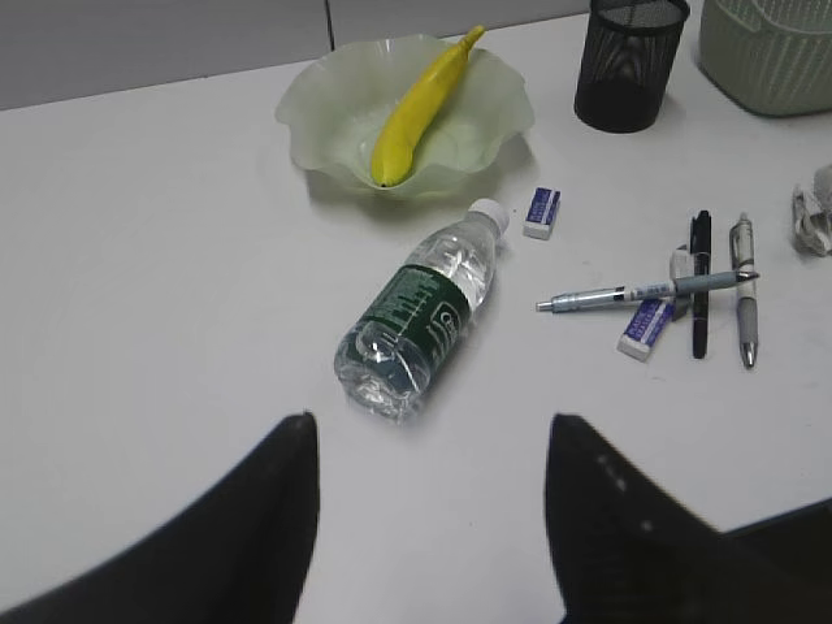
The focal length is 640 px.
Looking at this frame, how far are the fingertips from the bottle near (391, 354)?
A) 0.235 meters
B) 0.485 meters
A
Q: lateral offset of the white cap near (486, 207) from the end effector's fingertips.
A) left by 0.045 meters
B) right by 0.045 meters
B
How far does the hand have to reach forward to get level with the banana near (391, 161)?
A) 0.414 meters
B) 0.673 meters
C) 1.096 meters
D) 1.782 meters
A
Along the approach direction, how far must the gripper still advance to reach the white cap near (486, 207)?
A) 0.643 meters
B) 0.335 meters
B
How far is the black pen near (700, 224) in front of your fingers, counting only the direction they point?
A) 0.378 meters
B) 0.557 meters
A
Estimate the left/right move needed to align the gripper with the black pen near (700, 224).
A) right by 0.212 meters
B) left by 0.212 meters
A
